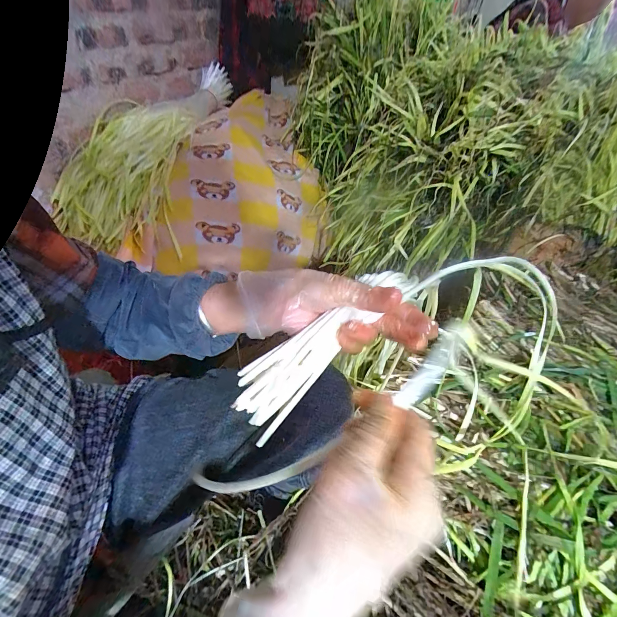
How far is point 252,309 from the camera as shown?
279 millimetres

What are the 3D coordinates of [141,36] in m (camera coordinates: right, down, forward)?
(-0.433, -0.703, 0.800)

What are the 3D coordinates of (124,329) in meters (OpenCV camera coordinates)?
(-0.188, 0.021, 0.315)

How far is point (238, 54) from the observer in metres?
1.12

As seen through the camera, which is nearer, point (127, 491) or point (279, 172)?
point (127, 491)

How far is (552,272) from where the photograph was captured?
0.66 metres

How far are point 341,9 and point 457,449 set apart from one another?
952mm

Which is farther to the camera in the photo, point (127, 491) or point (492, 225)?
point (492, 225)

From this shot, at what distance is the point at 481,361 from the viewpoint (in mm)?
404

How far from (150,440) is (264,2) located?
1078 mm

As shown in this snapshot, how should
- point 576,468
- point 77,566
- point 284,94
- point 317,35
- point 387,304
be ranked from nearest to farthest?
point 387,304
point 77,566
point 576,468
point 317,35
point 284,94

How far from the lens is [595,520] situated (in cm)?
31.4

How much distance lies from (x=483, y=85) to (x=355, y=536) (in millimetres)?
717

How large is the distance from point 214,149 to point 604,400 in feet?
2.92

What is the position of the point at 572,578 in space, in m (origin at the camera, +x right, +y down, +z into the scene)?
(0.253, 0.259, 0.297)

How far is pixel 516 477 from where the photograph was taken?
0.34 m

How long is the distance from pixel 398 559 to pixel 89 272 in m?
0.31

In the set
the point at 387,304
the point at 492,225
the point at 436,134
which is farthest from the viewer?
the point at 492,225

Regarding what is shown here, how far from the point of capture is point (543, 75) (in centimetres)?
56.6

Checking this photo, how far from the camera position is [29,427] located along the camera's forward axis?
0.681ft

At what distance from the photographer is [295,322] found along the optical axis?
0.27m

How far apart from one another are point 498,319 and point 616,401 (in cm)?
15.2
